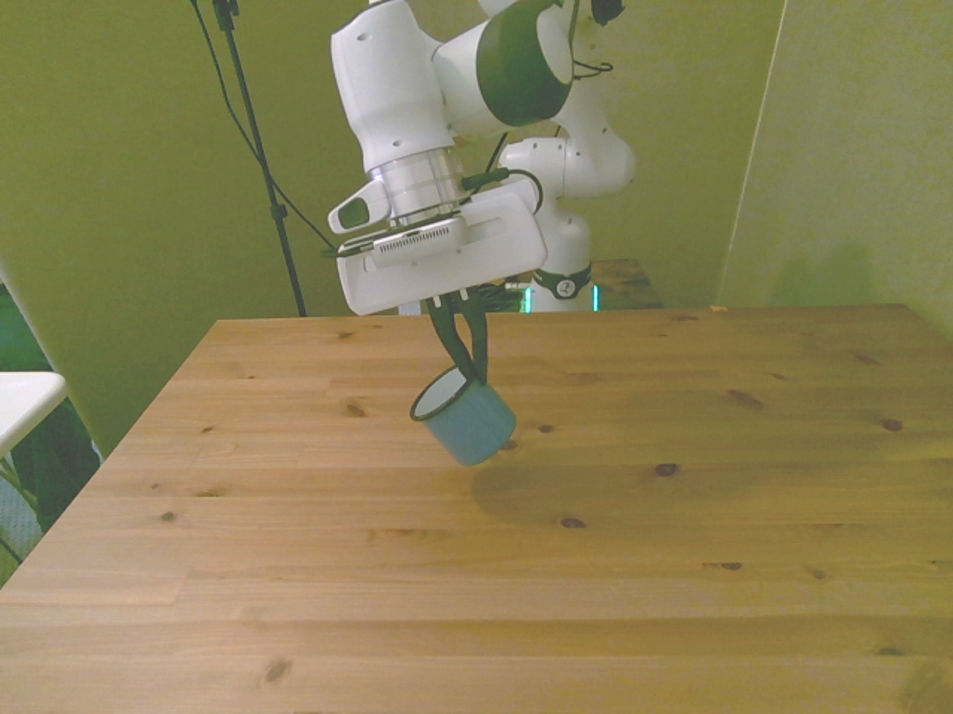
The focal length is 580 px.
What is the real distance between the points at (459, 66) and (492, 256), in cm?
17.0
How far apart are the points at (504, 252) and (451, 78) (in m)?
0.163
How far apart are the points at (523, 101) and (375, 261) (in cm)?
19.5
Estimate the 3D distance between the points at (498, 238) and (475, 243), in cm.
2.1
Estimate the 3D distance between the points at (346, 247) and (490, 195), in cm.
14.3
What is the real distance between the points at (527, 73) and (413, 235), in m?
0.170
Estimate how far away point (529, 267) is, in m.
0.532
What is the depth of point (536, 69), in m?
0.489
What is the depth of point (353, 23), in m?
0.475
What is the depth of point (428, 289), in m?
0.553
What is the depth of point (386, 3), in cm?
47.6
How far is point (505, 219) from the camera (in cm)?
52.2
